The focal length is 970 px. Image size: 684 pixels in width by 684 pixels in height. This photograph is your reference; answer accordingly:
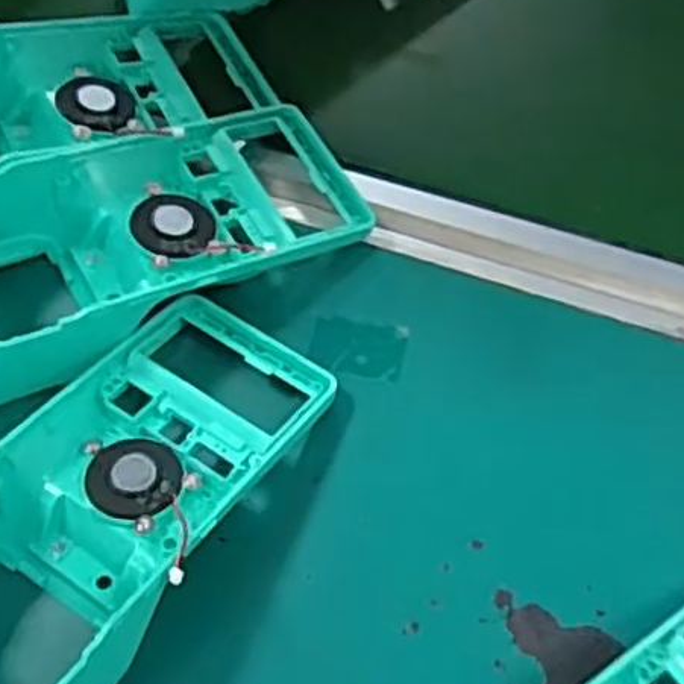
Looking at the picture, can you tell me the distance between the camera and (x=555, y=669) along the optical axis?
0.338 meters

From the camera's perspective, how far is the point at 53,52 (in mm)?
453

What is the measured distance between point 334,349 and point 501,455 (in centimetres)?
8.1

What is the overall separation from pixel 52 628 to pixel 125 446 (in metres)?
0.073

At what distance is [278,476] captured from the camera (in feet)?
1.243

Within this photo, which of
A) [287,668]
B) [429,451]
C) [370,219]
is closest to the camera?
[287,668]

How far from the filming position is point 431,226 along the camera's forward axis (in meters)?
0.429

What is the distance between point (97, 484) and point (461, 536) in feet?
0.450

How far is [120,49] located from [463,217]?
0.184 metres

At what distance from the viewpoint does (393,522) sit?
36.8 cm

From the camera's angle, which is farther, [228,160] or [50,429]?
[228,160]

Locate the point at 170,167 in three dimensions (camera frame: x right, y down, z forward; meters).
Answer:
(-0.075, -0.076, 0.428)

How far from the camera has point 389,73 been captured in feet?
1.622

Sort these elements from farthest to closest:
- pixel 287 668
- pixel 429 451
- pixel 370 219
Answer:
1. pixel 370 219
2. pixel 429 451
3. pixel 287 668

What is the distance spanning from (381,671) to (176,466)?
107mm

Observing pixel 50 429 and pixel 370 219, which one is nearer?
pixel 50 429

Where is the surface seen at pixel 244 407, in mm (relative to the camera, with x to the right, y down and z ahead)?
(-40, 27, 406)

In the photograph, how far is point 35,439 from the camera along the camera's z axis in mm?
362

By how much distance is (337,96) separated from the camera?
48.4 centimetres

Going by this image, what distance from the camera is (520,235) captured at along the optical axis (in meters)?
0.423

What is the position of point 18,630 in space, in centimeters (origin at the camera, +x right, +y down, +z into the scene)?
(-12.1, 10.8, 36.4)

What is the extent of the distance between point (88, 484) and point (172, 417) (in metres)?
0.040

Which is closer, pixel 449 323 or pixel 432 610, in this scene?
pixel 432 610
